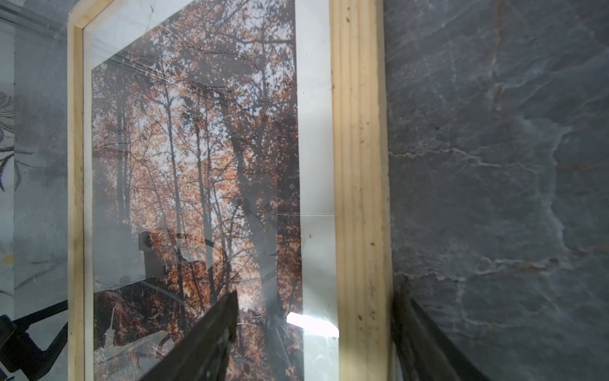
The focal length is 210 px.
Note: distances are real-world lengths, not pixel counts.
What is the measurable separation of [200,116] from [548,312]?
0.19m

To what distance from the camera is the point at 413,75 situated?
0.10 m

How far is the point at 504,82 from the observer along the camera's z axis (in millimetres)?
81

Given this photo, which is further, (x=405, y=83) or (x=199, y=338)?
(x=405, y=83)

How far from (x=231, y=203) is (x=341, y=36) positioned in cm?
10.2

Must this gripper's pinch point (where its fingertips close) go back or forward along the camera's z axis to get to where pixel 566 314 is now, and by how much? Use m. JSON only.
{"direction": "back", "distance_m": 0.021}

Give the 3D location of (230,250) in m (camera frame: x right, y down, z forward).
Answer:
(-0.050, 0.039, 0.132)

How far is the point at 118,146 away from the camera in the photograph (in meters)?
0.20

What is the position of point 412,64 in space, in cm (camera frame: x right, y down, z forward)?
(4.4, -4.9, 9.5)

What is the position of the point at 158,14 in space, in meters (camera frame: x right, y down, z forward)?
(-0.122, -0.124, 0.169)

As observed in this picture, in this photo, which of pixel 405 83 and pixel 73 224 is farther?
pixel 73 224

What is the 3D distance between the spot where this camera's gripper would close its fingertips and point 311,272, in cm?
1.4

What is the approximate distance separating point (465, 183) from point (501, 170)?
0.49 inches

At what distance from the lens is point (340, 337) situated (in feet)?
0.30

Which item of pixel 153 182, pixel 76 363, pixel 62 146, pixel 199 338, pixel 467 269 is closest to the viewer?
pixel 199 338

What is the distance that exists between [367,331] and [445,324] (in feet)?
0.11

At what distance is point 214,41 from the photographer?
14.0 centimetres

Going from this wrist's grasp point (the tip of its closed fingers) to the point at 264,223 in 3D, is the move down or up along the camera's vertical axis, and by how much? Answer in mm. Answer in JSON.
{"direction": "up", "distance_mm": 29}

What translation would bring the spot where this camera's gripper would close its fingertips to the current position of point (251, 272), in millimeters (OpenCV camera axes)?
(-35, -2, 30)

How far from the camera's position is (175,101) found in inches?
6.22

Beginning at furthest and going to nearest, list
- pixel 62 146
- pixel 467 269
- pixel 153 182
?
pixel 62 146 → pixel 153 182 → pixel 467 269

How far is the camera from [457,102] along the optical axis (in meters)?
0.09

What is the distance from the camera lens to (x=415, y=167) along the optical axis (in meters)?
0.10

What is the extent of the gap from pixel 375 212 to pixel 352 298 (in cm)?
3.5

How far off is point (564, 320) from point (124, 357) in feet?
0.99

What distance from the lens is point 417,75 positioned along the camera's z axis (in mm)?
95

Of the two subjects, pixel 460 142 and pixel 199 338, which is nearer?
pixel 199 338
